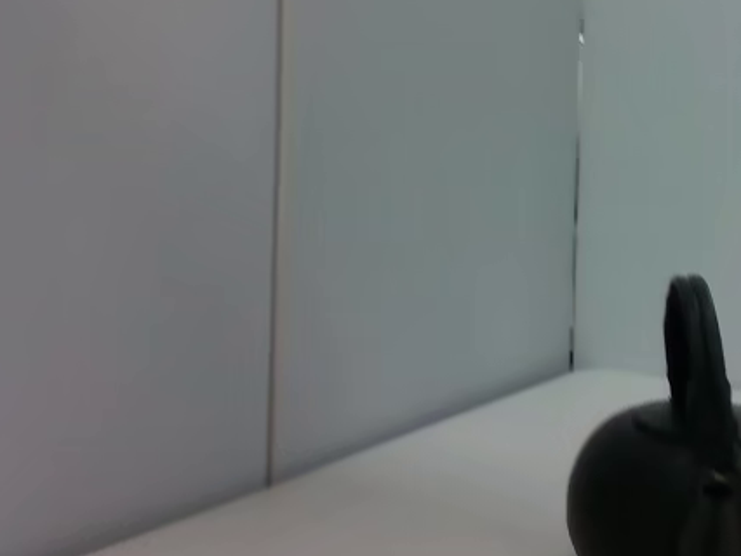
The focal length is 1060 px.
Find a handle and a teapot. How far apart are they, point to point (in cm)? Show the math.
Handle: at (698, 384), depth ~ 46.0 cm
Teapot: at (694, 483), depth ~ 45.3 cm
Offset across the image ~ 4.1 cm
Depth offset = 46.0 - 45.3 = 0.7 cm
Total distance = sqrt(offset across the image**2 + depth offset**2) = sqrt(4.1**2 + 0.7**2) = 4.2 cm
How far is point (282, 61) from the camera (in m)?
0.650
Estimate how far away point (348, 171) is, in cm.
70.9
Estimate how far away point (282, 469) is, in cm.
67.4
